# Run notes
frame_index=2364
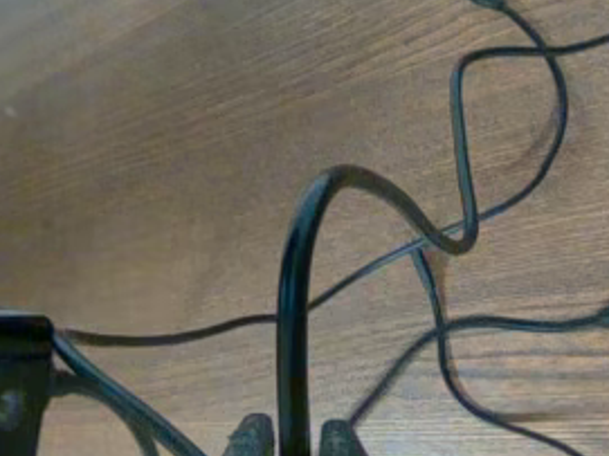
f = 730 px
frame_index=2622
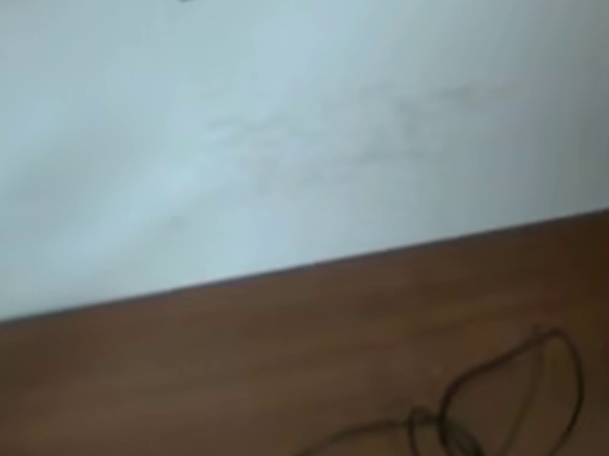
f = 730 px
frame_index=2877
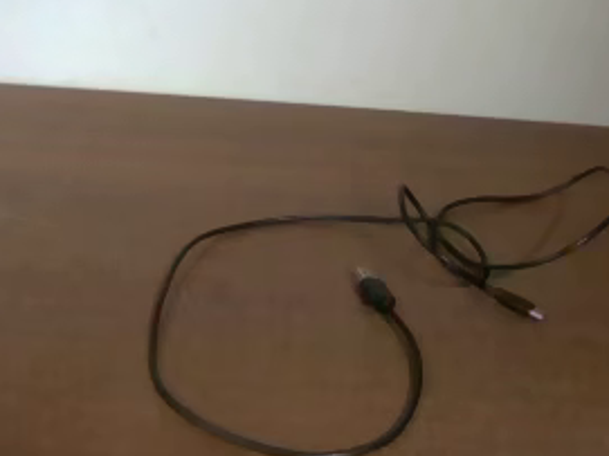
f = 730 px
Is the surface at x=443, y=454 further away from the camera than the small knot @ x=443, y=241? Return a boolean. false
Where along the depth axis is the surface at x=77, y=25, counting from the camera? approx. 58.5 cm
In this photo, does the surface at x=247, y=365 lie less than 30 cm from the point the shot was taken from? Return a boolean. false
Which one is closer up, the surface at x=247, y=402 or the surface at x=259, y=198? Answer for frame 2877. the surface at x=247, y=402
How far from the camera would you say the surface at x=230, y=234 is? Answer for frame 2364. approx. 46.1 cm
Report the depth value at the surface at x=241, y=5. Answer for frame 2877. approx. 57.9 cm
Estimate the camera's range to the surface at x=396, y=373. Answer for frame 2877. approx. 35.9 cm
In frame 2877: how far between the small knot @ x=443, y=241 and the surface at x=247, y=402 approx. 18.1 cm
